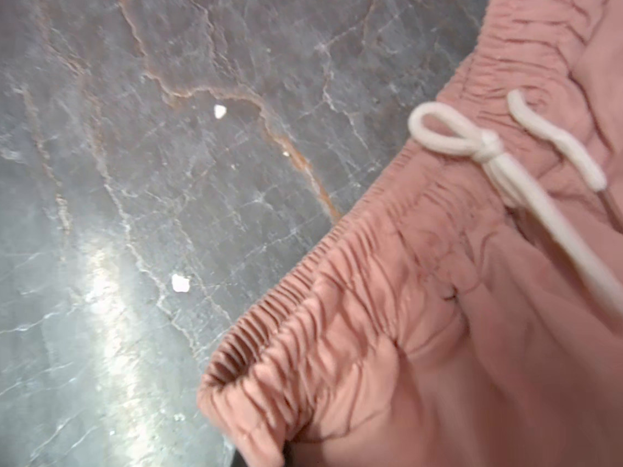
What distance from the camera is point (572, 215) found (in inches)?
6.18

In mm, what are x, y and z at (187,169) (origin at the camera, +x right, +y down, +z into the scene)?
(-59, -28, 170)

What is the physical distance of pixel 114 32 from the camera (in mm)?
181

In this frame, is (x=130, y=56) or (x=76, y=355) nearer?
(x=76, y=355)

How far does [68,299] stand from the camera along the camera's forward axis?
15.0cm

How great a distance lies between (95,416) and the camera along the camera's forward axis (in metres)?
0.14

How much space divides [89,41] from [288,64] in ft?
0.34

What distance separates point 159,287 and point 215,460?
72mm

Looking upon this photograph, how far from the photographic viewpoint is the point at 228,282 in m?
0.16

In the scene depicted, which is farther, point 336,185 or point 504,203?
point 336,185

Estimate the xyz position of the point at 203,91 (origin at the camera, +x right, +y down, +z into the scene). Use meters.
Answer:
(-0.054, -0.065, 0.179)

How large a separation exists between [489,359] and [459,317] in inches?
0.65

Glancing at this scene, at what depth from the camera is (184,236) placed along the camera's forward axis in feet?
0.53

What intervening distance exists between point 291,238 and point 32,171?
0.417 ft

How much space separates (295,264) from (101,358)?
93mm

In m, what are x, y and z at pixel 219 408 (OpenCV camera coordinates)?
(-0.024, 0.042, 0.092)

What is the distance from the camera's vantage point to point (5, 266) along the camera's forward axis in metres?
0.15

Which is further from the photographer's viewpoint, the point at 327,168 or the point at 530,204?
the point at 327,168

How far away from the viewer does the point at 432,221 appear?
0.461ft

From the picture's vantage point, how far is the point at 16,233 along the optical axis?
15.3cm
